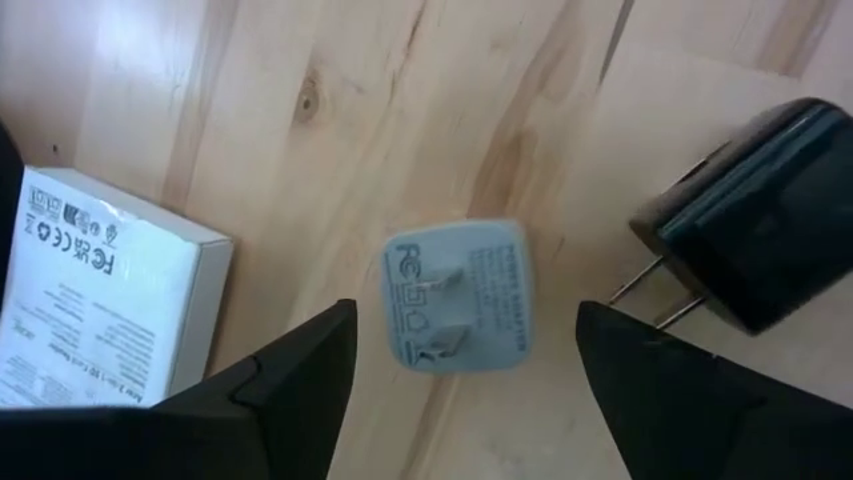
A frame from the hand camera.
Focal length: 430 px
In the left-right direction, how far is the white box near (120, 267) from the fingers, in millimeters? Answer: Left by 116 millimeters
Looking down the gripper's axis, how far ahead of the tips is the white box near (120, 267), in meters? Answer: 0.038 meters
